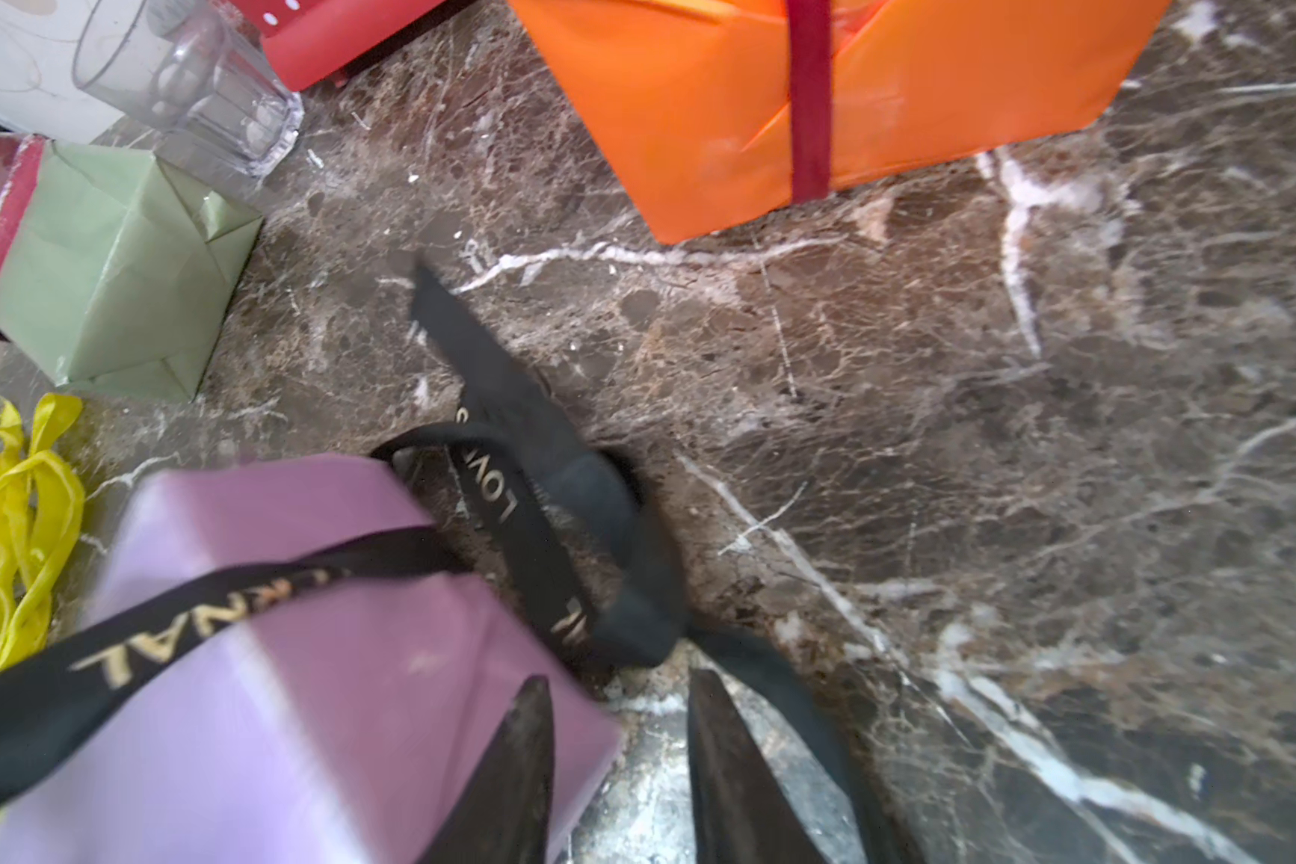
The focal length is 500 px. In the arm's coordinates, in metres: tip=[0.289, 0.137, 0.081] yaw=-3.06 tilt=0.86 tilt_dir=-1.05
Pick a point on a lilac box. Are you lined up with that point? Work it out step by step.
Lilac box: at (305, 741)
Spot straight below the gripper: (721, 649)
Gap right in the picture ~ -0.066 m
Gap up in the picture ~ -0.012 m
Picture right, in the arm's axes = (cos(yaw), sin(yaw)) = (cos(-3.06), sin(-3.06)) = (-0.997, -0.082)
Picture up, in the arm's axes = (-sin(yaw), cos(yaw)) = (0.082, -0.997)
Move = gap right * picture right + gap up * picture up = -0.066 * (-0.997, -0.082) + (-0.012) * (0.082, -0.997) = (0.065, 0.017) m
New position = tip + move = (0.289, 0.137) + (0.065, 0.017) = (0.354, 0.154) m
Distance to move = sqrt(0.065**2 + 0.017**2) = 0.067 m
Lined up (within 0.02 m)? 0.067 >= 0.02, so no
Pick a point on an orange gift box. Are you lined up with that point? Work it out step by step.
Orange gift box: at (977, 58)
Spot straight below the gripper: (721, 649)
Gap right in the picture ~ 0.082 m
Gap up in the picture ~ 0.133 m
Picture right, in the arm's axes = (cos(yaw), sin(yaw)) = (cos(-3.06), sin(-3.06)) = (-0.997, -0.082)
Picture up, in the arm's axes = (-sin(yaw), cos(yaw)) = (0.082, -0.997)
Move = gap right * picture right + gap up * picture up = 0.082 * (-0.997, -0.082) + 0.133 * (0.082, -0.997) = (-0.071, -0.139) m
New position = tip + move = (0.289, 0.137) + (-0.071, -0.139) = (0.218, -0.002) m
Distance to move = sqrt((-0.071)**2 + (-0.139)**2) = 0.156 m
Lined up (within 0.02 m)? 0.156 >= 0.02, so no
